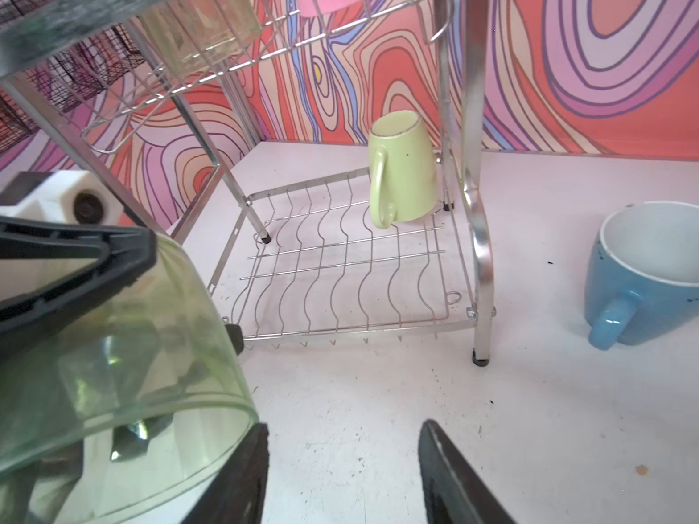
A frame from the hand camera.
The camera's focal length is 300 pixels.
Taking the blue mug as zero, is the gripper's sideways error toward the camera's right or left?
Left
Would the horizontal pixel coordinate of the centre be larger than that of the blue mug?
No
